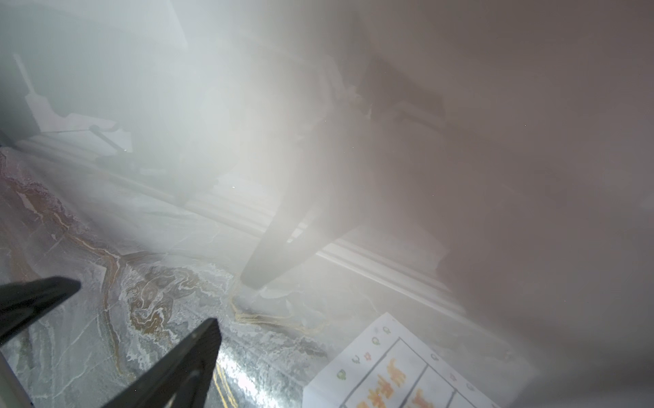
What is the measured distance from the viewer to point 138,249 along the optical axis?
229 millimetres

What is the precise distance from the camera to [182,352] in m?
0.074

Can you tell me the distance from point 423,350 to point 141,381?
16.5cm

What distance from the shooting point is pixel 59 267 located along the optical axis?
0.773 feet

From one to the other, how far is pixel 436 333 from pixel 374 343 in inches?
1.82

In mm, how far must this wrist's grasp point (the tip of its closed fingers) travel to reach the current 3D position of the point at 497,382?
56

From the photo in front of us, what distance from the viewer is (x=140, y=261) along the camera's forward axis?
0.223 metres

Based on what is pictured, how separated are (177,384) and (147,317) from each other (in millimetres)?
178

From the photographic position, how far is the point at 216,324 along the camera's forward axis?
0.309ft

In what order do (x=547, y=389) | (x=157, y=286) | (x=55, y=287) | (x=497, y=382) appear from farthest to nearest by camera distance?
(x=157, y=286)
(x=547, y=389)
(x=55, y=287)
(x=497, y=382)

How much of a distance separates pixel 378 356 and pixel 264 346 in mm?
88

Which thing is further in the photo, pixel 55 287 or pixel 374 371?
pixel 374 371

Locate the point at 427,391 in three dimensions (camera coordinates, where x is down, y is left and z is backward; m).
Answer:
(0.120, -0.068, -0.154)

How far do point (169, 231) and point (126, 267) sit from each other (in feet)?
0.162

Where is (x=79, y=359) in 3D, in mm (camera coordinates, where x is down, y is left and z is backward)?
(129, 214, -198)

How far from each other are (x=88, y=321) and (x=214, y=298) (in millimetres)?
123

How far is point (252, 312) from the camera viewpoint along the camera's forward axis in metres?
0.190

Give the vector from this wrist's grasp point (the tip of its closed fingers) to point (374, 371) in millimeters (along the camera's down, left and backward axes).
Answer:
(63, -33, -68)

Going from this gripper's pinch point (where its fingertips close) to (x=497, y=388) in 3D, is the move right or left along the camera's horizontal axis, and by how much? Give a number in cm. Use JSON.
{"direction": "right", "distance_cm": 4.8}

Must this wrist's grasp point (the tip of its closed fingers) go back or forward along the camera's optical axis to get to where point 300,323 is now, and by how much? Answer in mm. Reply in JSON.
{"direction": "forward", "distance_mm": 87}

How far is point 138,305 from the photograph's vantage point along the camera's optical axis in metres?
0.208

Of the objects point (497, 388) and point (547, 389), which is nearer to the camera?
point (497, 388)

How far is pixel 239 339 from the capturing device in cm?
18.4

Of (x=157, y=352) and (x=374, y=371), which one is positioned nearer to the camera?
(x=374, y=371)

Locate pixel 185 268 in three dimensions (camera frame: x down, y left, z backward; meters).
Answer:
(0.059, 0.133, -0.214)

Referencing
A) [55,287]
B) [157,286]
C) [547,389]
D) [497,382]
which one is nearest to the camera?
[497,382]

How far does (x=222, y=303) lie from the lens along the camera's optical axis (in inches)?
7.74
